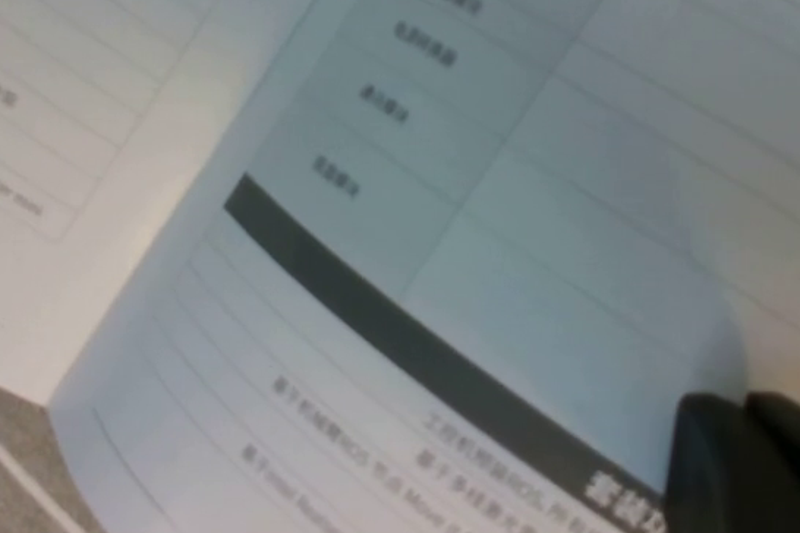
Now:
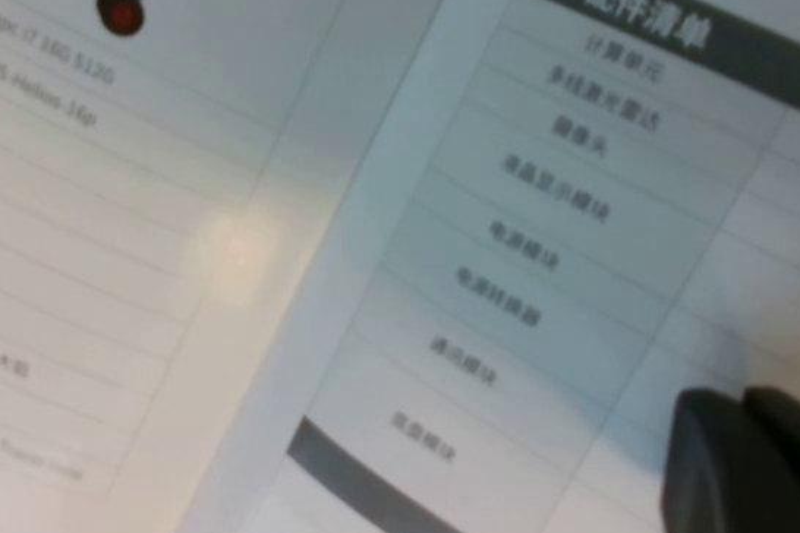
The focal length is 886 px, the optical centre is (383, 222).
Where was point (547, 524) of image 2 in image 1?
[437, 278]
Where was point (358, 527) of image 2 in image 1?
[277, 287]
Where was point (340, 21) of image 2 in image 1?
out of view
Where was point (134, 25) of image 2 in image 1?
out of view
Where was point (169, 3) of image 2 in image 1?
out of view
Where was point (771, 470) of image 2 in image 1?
on the gripper
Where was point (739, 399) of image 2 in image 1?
on the gripper
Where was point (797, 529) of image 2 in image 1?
on the gripper
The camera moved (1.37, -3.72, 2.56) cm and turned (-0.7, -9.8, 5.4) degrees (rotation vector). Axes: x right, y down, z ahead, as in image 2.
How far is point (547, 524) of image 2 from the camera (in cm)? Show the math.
Same point in image 1: (437, 278)
Lens distortion: small
Without the rotation = (437, 278) rotated by (0.7, 9.8, -5.4) degrees = (597, 256)
Disparity in y = 256 − 524 = -268 px
Pixels from centre = 256 − 222 = 34 px
Depth = (focal length × move down − pixels from centre × move ahead) ÷ disparity = (886 × (-3.72) − 34 × 2.56) ÷ (-268) = (-3295.92 − 87.04) ÷ (-268) = -3382.96 ÷ (-268) = 12.6 cm
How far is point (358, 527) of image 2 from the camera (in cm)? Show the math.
Same point in image 1: (277, 287)
Lens distortion: small
Without the rotation = (277, 287) rotated by (0.7, 9.8, -5.4) degrees = (435, 278)
Disparity in y = 278 − 527 = -249 px
Pixels from centre = 278 − 222 = 56 px
Depth = (focal length × move down − pixels from centre × move ahead) ÷ disparity = (886 × (-3.72) − 56 × 2.56) ÷ (-249) = (-3295.92 − 143.36) ÷ (-249) = -3439.28 ÷ (-249) = 13.8 cm
